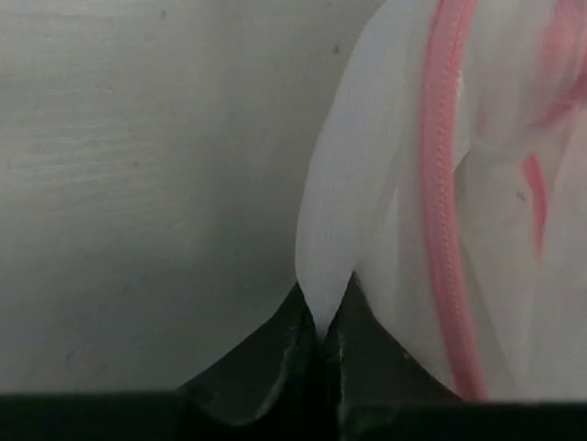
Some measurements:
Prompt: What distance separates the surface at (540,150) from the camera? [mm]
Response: 183 millimeters.

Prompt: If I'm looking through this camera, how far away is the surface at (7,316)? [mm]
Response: 121 millimeters.

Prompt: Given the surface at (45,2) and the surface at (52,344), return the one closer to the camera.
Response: The surface at (45,2).

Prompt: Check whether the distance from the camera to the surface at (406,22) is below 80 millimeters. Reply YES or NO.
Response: NO.

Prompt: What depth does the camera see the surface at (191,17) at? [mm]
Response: 120 millimeters.

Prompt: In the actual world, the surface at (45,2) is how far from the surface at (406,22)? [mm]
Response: 81 millimeters.

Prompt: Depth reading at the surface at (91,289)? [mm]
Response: 128 millimeters.

